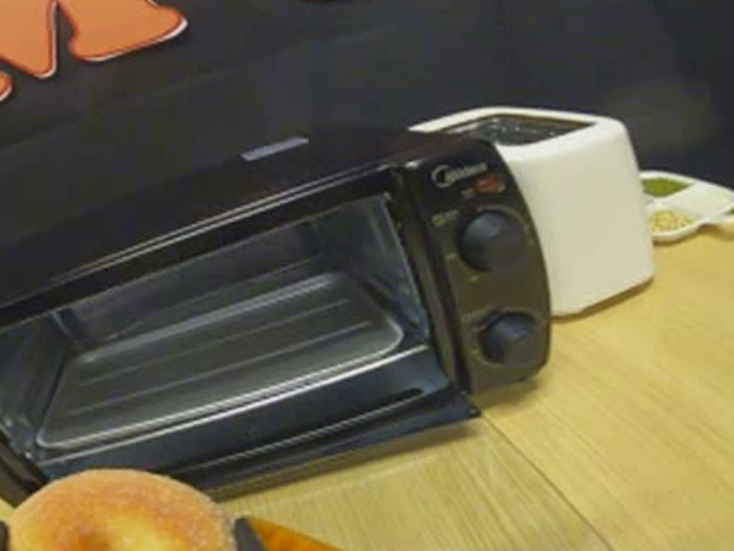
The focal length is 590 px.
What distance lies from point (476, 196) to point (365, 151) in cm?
7.2

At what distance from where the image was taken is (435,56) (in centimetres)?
77.7

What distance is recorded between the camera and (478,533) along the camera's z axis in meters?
0.267

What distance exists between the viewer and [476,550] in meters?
0.257

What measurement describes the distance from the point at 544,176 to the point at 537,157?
0.053 feet

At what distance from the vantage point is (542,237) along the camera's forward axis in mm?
404

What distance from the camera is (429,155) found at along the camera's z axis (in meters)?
0.282

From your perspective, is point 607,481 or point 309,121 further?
point 309,121

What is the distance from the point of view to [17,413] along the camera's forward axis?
0.315 meters

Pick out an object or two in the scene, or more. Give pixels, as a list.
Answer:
- open toaster oven (239,318)
- glass door (397,519)

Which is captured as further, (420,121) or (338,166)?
(420,121)

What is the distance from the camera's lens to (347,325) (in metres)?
0.366

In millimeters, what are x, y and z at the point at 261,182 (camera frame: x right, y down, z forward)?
(-57, -60, 321)

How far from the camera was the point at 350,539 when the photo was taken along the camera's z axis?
0.924ft

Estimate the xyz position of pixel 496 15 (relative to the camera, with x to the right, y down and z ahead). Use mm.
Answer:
(235, -430, 783)

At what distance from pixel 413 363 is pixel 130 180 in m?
0.526

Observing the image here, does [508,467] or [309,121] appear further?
[309,121]

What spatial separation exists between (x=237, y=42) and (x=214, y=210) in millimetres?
516
